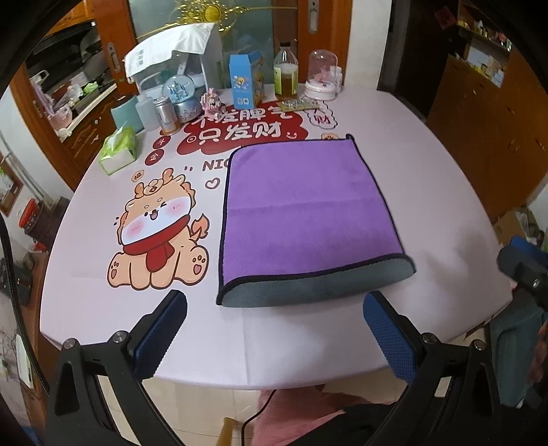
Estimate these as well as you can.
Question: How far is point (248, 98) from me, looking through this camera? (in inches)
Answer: Looks like 20.2 inches.

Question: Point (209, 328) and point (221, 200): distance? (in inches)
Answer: About 8.7 inches.

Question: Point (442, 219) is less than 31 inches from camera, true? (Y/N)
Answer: Y

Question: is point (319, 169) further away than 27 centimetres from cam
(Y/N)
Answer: Y

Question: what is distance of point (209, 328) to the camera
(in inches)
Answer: 10.2 inches from the camera.

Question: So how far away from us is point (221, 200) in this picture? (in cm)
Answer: Its depth is about 37.1 centimetres.

